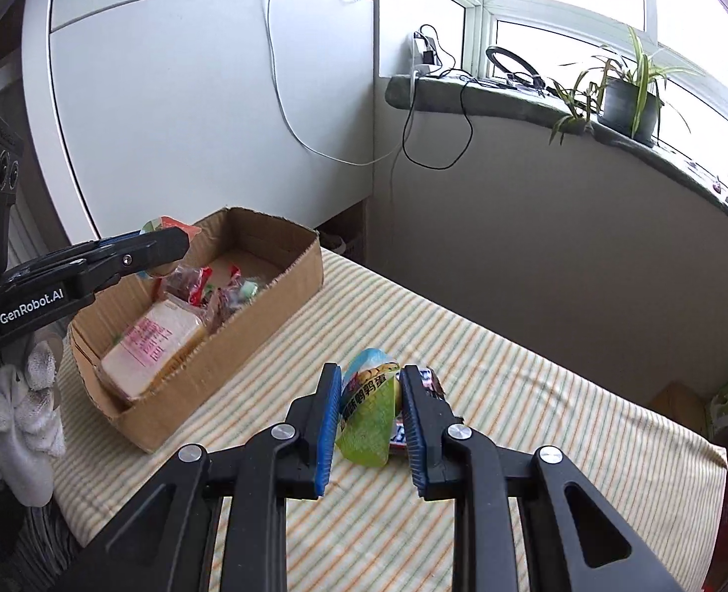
1. which is nearer, the striped bedcover at 539,430 or the cardboard box at 201,330
The striped bedcover.
2. Tell me if the wrapped sandwich at 151,350 is beyond 30 centimetres from the camera. (Y/N)
N.
3. Estimate how far from the lens point 296,235 is. [centimeters] Roughly is fine. Spell it out.
Thirty-two centimetres.
4. I want to know how far the green-wrapped cup snack at 367,420 is from the camera. [centimeters] Roughly is fine. Spell it out.
Ten centimetres.
5. quick q: point 205,435 under 10 centimetres from the cam? (Y/N)
N.
6. How distant is point 120,214 from the green-wrapped cup snack at 367,420 in centimeters? Roughly is fine. Spell it out.
Forty-two centimetres.
7. Give the 3D distance separating the cardboard box at 201,330 and the wrapped sandwich at 151,350. [centimeters] Roughly is fine. Spell it out.
Five centimetres.
8. Between point 306,438 and point 471,300, which is at greater depth?
Point 471,300.
